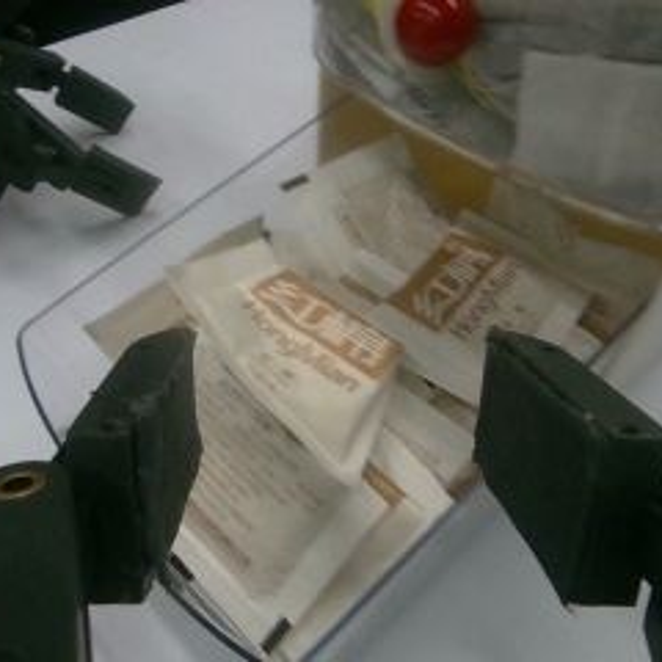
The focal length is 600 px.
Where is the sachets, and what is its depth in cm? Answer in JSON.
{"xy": [321, 346], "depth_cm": 15.7}
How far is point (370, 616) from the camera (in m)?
0.172
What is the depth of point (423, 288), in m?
0.181
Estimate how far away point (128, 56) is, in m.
0.418
